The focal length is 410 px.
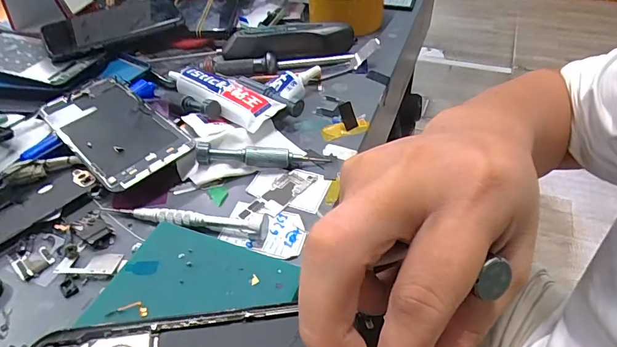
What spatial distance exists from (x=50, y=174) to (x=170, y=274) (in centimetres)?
16.4

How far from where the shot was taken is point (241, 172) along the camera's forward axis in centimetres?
33.2

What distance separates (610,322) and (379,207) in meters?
0.269

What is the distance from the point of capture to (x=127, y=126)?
352 millimetres

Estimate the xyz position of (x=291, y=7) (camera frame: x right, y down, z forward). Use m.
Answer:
(-0.024, -0.233, 0.570)

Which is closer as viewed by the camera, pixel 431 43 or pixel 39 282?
pixel 39 282

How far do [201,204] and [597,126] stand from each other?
0.319 m

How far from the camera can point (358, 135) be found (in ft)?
1.203

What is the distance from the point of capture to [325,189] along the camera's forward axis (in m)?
0.315

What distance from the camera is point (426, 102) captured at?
1.666 m

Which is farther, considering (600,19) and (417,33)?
(600,19)

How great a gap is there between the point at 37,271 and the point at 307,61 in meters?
0.319

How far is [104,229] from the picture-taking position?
0.953ft

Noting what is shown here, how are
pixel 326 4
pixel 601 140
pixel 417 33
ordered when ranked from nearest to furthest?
pixel 601 140
pixel 326 4
pixel 417 33

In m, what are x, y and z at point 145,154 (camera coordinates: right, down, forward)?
(-0.129, -0.015, 0.323)

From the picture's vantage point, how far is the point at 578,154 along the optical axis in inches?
13.87

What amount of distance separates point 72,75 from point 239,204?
24.4 centimetres

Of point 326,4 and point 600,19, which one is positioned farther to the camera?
point 600,19

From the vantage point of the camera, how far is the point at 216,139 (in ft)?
1.121

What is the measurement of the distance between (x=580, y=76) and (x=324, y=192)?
23.8cm

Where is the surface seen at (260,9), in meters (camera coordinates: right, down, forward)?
(-0.063, -0.216, 0.536)

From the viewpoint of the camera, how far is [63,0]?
494mm

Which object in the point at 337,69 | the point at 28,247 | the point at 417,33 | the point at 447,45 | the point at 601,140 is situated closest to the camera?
the point at 28,247
